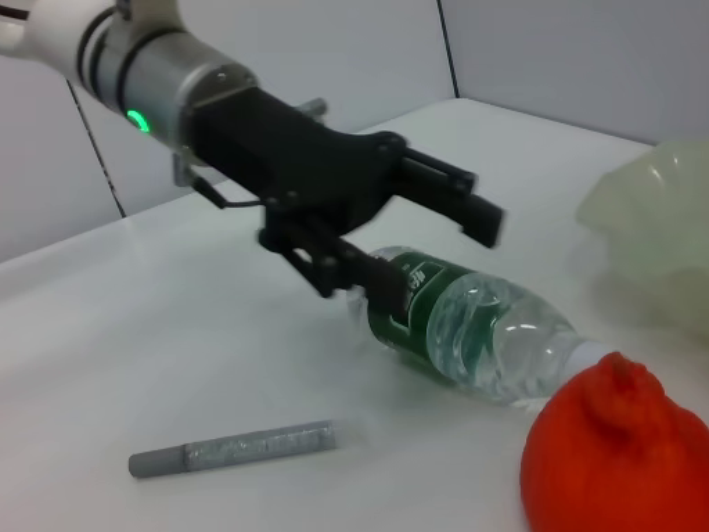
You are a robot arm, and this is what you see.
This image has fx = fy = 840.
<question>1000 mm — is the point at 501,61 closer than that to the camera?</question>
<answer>yes</answer>
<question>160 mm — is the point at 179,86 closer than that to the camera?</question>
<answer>no</answer>
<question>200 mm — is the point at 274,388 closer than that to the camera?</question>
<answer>no</answer>
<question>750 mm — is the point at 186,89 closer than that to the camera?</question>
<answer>yes</answer>
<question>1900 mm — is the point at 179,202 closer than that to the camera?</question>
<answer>yes</answer>
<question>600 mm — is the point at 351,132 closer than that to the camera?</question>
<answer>no</answer>
